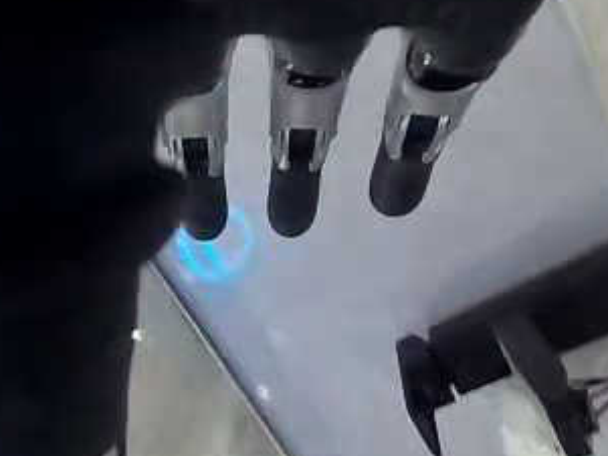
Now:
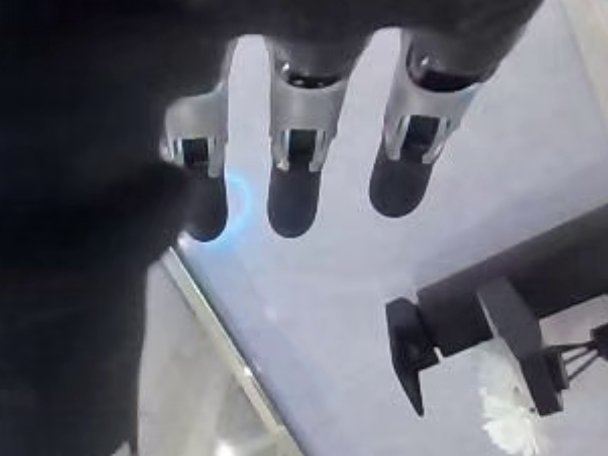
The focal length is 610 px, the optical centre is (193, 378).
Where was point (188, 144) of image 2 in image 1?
on the gripper
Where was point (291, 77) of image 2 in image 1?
on the gripper
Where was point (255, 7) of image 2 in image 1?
on the gripper
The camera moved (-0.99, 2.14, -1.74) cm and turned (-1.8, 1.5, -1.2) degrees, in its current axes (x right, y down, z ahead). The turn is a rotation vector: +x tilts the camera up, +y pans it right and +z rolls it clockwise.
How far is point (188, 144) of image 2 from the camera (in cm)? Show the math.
Same point in image 1: it moves with the camera, so can't triangulate
Estimated depth ~ 14.4 cm
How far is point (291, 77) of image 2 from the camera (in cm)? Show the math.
Same point in image 1: it moves with the camera, so can't triangulate
Estimated depth ~ 13.8 cm
